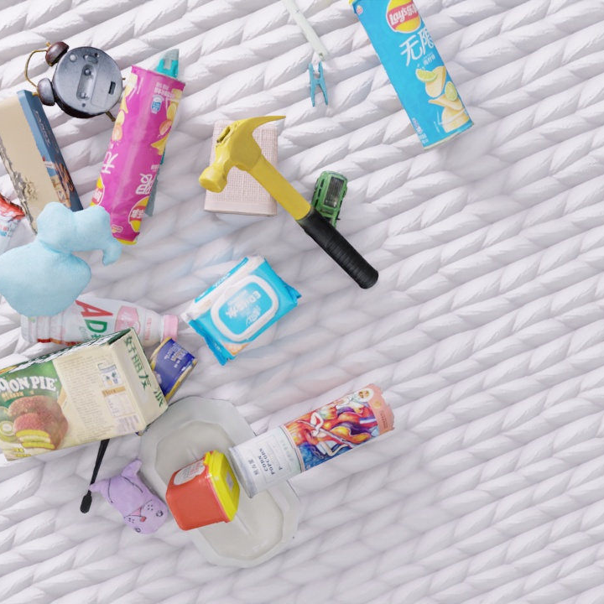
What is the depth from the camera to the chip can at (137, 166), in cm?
95.6
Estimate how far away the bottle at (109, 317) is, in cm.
99.9
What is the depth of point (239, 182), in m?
0.923
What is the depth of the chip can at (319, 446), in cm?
101.4
